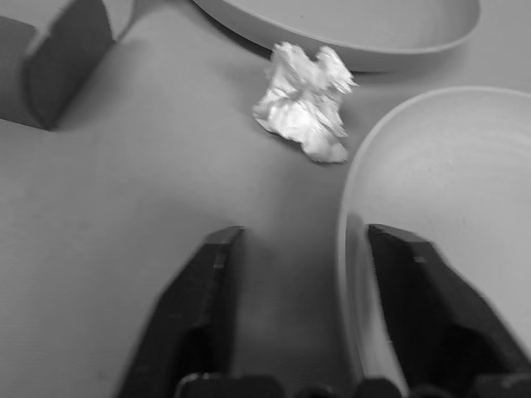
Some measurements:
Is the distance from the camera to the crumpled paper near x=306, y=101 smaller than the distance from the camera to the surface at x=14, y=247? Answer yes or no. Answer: No
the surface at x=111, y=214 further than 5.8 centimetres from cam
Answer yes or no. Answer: Yes
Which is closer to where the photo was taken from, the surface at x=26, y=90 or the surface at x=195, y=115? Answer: That would be the surface at x=26, y=90.
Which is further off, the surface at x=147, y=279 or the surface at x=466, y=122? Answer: I think the surface at x=466, y=122.
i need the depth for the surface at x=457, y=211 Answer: The surface at x=457, y=211 sits about 13.1 centimetres away.
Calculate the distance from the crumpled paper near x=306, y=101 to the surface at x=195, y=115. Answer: About 4.5 centimetres.
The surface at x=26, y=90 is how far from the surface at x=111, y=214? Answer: Just about 4.6 centimetres.
